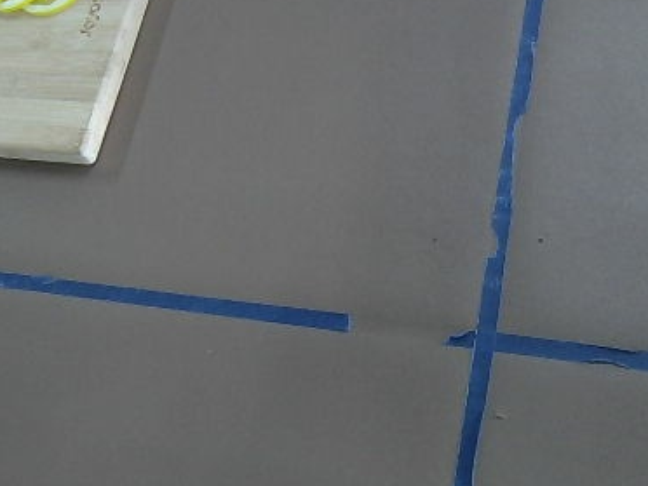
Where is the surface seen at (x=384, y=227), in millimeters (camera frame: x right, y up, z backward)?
(33, 9, -449)

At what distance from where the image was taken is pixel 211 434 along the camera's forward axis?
425 millimetres

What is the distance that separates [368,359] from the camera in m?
0.422

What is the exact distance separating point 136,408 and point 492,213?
22.2cm

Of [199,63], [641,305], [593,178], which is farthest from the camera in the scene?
[199,63]

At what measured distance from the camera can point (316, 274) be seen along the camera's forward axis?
0.447m

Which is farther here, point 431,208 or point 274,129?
point 274,129

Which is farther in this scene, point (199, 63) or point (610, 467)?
point (199, 63)

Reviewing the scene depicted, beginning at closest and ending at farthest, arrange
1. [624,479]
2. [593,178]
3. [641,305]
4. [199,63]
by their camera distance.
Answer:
[624,479], [641,305], [593,178], [199,63]

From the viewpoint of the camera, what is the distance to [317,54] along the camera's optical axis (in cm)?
50.4

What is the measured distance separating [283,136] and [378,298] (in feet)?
0.398

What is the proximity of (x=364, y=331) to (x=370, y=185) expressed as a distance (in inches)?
3.41

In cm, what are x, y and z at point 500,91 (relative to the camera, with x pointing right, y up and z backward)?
(10.0, 8.6, -46.4)

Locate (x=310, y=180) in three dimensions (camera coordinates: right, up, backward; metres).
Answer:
(-0.008, 0.036, -0.471)

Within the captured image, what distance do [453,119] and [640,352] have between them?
16.4 centimetres

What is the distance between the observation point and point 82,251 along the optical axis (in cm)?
49.0

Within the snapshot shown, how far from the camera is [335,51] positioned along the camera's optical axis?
19.78 inches

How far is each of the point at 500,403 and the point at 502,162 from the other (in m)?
0.133

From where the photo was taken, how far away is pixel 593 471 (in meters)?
0.376

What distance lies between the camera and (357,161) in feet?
1.537

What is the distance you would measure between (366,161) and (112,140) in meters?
0.169

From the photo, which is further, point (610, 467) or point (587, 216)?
point (587, 216)

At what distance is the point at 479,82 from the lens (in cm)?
46.9
